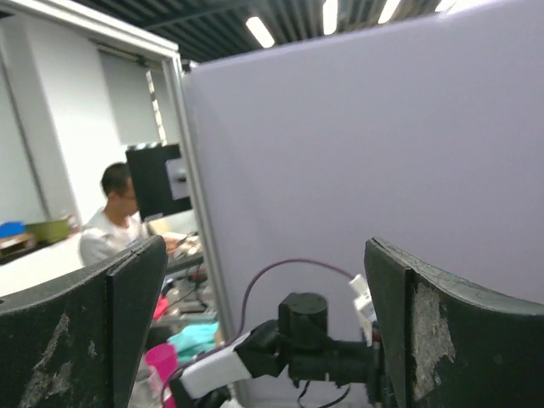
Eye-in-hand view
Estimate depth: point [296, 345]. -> 47.7cm.
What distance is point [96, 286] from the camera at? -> 9.2cm.
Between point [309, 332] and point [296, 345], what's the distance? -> 3.7cm.
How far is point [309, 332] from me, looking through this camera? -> 45.8cm.
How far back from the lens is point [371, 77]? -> 67.4cm.
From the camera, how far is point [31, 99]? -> 311.1cm.
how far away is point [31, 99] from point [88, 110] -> 52.6cm.
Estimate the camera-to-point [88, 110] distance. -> 354.9cm.
